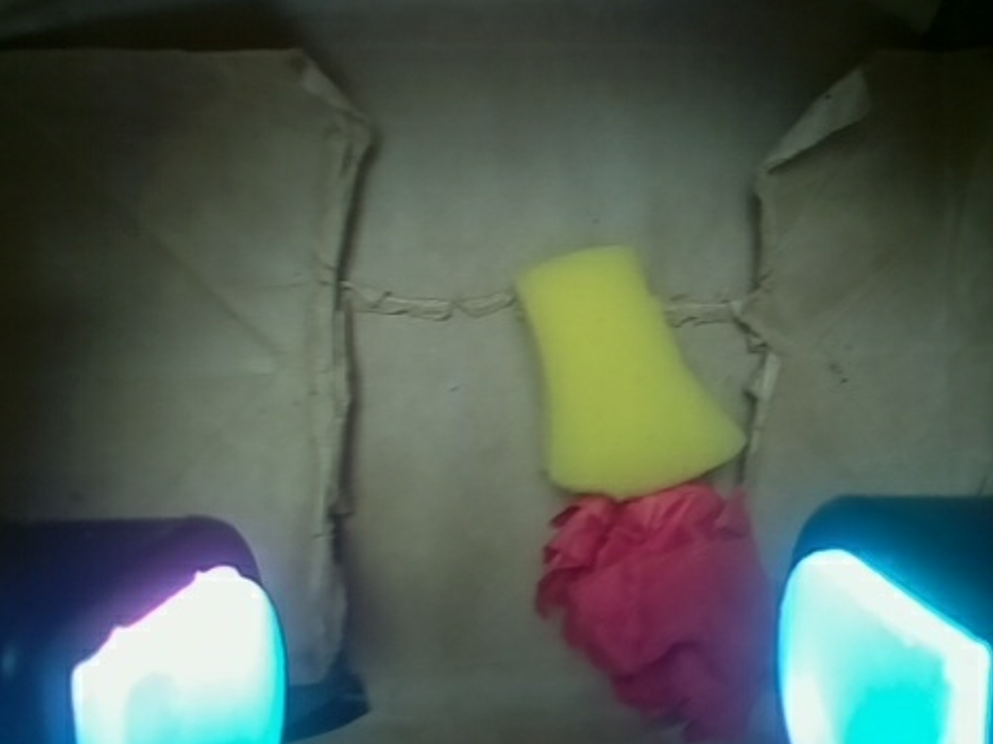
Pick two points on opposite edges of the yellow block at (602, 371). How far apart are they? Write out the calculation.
Real size ≈ 5.3 cm
Endpoints: (544, 262), (663, 486)
Size in pixels = √((663 - 544)² + (486 - 262)²) = 254 px
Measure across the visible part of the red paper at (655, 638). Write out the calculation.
Real size ≈ 4.3 cm
Endpoints: (648, 495), (659, 719)
Size in pixels = √((659 - 648)² + (719 - 495)²) = 224 px
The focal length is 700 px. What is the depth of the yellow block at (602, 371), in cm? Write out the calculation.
Depth = focal length · real size / size in pixels = 700 · 5.3 / 254 = 14.6 cm
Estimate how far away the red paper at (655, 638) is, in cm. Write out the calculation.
Depth = focal length · real size / size in pixels = 700 · 4.3 / 224 = 13.4 cm
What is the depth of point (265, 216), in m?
0.16
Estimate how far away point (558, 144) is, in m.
0.17
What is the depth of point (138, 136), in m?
0.16
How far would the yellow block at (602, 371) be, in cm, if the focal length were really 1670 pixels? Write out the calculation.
Depth = focal length · real size / size in pixels = 1670 · 5.3 / 254 = 34.8 cm
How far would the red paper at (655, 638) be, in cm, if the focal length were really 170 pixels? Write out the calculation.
Depth = focal length · real size / size in pixels = 170 · 4.3 / 224 = 3.3 cm
